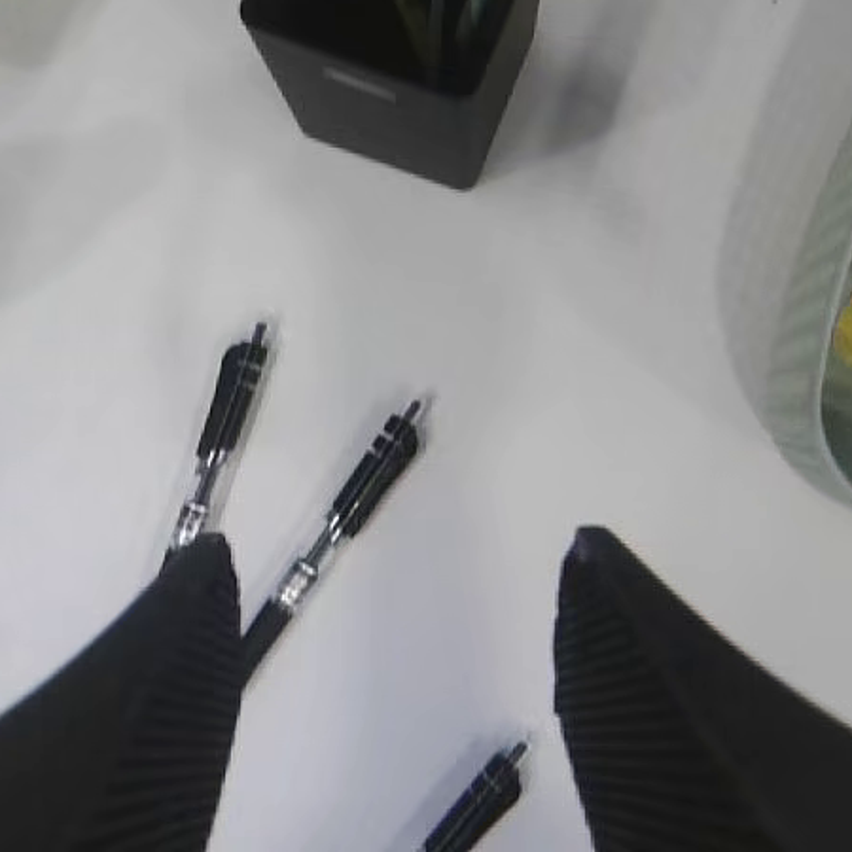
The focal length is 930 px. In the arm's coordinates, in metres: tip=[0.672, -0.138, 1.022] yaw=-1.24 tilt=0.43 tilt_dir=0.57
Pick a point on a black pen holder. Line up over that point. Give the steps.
Black pen holder: pixel (317, 10)
Going straight down, the gripper lands at: (444, 420)
Error right in the picture ≈ -0.042 m
Error up in the picture ≈ 0.145 m
Picture right, in the arm's axes = (cos(yaw), sin(yaw)) = (cos(-1.24), sin(-1.24)) = (0.325, -0.946)
Picture up, in the arm's axes = (-sin(yaw), cos(yaw)) = (0.946, 0.325)
Move = error right × picture right + error up × picture up = -0.042 × (0.325, -0.946) + 0.145 × (0.946, 0.325) = (0.124, 0.087) m
New position = tip + move = (0.672, -0.138) + (0.124, 0.087) = (0.796, -0.051) m
Length of the move = √(0.124² + 0.087²) = 0.151 m
Lined up before the move (within 0.02 m)? 0.151 ≥ 0.02, so no
